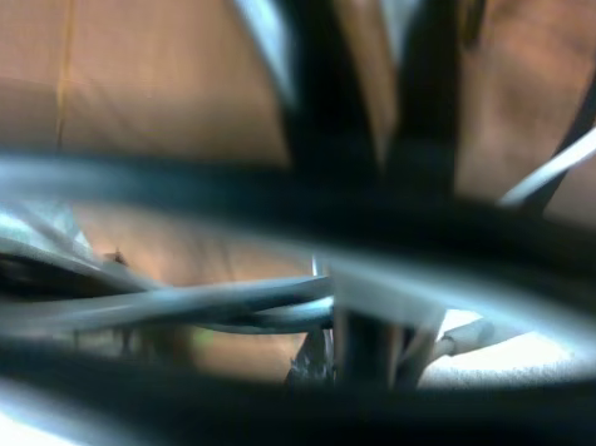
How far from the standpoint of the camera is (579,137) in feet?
0.573

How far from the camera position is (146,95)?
0.521 meters

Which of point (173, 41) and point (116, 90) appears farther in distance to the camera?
point (116, 90)

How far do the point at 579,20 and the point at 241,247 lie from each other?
11.67 inches

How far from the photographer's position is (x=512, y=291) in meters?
0.121

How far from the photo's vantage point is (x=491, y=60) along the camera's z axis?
0.667ft

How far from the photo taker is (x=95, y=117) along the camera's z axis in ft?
2.168

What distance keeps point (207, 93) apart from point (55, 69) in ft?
1.710

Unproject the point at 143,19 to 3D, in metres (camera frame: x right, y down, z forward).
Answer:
(-0.191, -0.254, 0.519)

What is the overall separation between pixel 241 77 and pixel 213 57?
0.054 meters

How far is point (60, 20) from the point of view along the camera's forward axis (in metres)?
0.737

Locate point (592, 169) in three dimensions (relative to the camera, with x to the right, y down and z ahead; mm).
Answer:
(132, -24, 171)

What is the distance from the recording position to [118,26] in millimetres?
582

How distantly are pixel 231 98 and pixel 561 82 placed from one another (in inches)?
10.96

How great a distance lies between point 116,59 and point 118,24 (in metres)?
0.047

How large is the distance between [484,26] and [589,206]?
4.19 inches

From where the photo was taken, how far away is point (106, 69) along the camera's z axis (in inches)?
24.45

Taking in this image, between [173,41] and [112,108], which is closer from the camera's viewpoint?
[173,41]

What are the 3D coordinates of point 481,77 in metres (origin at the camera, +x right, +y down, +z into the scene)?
(0.097, -0.078, 0.208)

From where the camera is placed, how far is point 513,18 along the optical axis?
19.4cm
